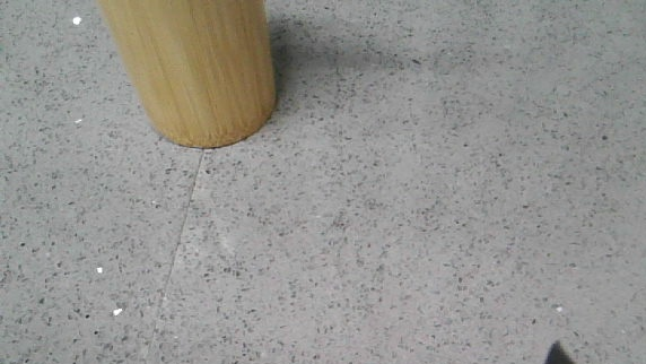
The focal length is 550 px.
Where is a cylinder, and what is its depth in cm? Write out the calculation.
Position in the image: (197, 55)
Endpoints: (129, 74), (272, 74)
Size in the image = 272 - 129 = 143 px
Physical size ≈ 7.6 cm
Distance from the camera = focal length · physical size / size in the image = 550 · 7.6 / 143 = 29.2 cm
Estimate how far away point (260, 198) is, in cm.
31.3
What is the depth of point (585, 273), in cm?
29.0
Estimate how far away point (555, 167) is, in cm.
32.4
